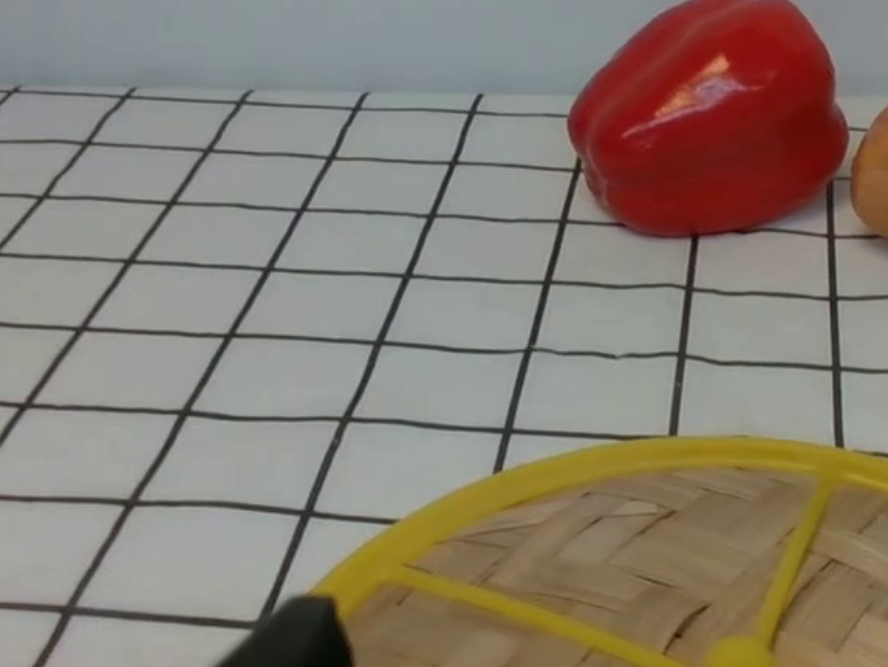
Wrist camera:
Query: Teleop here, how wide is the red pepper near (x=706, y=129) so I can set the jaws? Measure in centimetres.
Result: 8.9
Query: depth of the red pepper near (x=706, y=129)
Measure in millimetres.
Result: 455
